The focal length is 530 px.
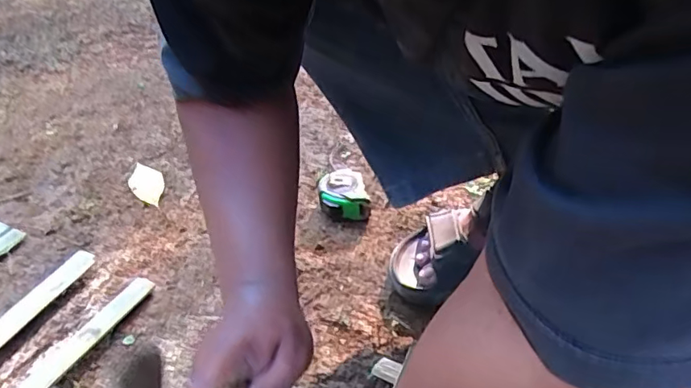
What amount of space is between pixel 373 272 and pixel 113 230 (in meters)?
0.379

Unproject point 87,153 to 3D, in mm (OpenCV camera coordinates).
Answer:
(-447, -70, 924)

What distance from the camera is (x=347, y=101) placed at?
56.2 centimetres

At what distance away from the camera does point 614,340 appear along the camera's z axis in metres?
0.192

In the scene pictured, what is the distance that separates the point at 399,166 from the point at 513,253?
36.7 centimetres

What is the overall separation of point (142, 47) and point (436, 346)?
123.9 centimetres

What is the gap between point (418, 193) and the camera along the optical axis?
581mm

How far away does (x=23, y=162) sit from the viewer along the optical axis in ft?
3.012

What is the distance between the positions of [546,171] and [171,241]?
2.024 feet

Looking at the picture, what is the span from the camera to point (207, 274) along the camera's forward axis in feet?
2.138

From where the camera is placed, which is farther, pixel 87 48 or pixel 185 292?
pixel 87 48

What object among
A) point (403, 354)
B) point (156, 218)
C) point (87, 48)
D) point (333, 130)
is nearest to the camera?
point (403, 354)

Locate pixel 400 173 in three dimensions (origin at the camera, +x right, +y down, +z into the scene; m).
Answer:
(0.060, -0.022, 0.577)

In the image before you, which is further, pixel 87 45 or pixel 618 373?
pixel 87 45

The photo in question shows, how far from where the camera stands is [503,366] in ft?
0.787

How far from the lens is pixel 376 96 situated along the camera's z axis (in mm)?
558

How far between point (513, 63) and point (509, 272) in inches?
3.76

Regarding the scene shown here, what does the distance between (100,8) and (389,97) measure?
130.4 cm

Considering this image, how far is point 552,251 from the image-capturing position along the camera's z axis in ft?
0.636

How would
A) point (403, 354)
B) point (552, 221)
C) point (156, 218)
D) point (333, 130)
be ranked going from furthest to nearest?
point (333, 130)
point (156, 218)
point (403, 354)
point (552, 221)

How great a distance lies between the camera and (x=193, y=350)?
22.29 inches

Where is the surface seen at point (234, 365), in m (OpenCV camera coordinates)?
(-0.070, 0.109, 0.339)
